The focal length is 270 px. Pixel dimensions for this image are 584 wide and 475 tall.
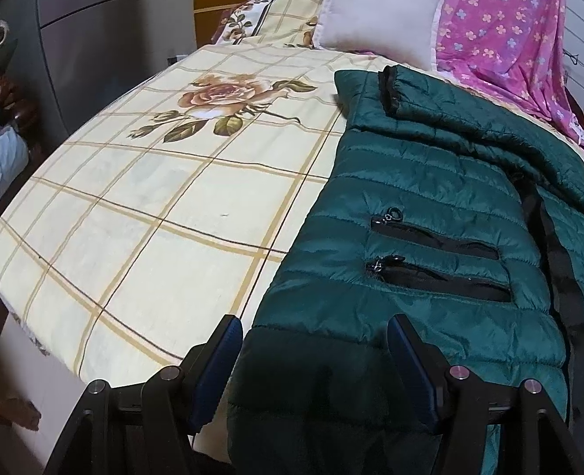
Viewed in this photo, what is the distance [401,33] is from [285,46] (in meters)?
0.355

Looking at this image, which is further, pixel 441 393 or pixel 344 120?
pixel 344 120

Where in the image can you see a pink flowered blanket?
(505,18)

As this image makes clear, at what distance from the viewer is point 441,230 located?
0.616 feet

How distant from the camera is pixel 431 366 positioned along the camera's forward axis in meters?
0.071

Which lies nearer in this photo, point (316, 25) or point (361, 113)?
point (361, 113)

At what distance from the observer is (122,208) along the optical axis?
0.237 metres

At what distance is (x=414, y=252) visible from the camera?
6.81 inches

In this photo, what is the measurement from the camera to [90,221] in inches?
8.96

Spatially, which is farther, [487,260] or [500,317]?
[487,260]

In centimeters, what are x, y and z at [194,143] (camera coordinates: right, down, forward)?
(-12.1, -11.6, 30.5)

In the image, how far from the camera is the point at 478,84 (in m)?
0.708

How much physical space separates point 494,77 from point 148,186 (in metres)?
1.154

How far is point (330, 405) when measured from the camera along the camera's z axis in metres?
0.108

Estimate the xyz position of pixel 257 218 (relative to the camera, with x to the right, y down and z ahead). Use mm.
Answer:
(-29, -16, 225)

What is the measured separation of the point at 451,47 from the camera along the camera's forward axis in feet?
2.290

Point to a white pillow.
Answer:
[377, 10]

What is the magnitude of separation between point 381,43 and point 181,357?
2.913 feet

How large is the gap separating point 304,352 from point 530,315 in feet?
0.502

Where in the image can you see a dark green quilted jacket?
[426, 199]
